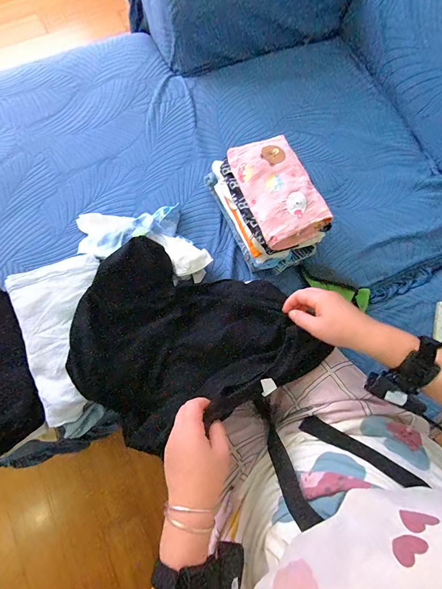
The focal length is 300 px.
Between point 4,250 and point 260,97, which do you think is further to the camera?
point 260,97

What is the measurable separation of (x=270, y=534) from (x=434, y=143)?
100.2cm

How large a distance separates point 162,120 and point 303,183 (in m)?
0.490

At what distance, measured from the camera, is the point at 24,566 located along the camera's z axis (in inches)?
39.55

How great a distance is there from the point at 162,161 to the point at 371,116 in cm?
59.7

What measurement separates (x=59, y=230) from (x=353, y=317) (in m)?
0.697

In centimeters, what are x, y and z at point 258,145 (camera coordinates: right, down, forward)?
(7.7, -31.0, 62.9)

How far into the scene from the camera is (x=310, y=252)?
68.5cm

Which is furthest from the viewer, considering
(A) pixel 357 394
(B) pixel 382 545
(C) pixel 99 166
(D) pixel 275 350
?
(C) pixel 99 166

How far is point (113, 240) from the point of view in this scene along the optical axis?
0.663m

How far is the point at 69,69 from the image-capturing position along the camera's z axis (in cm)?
86.5

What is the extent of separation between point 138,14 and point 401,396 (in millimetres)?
1268

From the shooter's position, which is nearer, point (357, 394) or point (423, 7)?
point (357, 394)

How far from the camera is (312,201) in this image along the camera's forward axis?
1.876 feet

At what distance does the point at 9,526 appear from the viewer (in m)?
1.029

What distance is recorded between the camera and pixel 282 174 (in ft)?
1.971

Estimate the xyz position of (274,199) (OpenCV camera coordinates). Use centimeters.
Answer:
(10.3, -18.2, 58.2)

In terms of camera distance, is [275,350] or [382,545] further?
[275,350]

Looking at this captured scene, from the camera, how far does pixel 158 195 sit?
0.787 metres

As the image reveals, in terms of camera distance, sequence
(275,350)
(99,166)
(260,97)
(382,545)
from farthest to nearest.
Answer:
(260,97), (99,166), (275,350), (382,545)

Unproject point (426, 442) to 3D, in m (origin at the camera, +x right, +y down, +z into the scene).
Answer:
(0.305, 0.220, 0.450)

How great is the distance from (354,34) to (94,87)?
78.8 cm

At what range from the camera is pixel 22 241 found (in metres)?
0.735
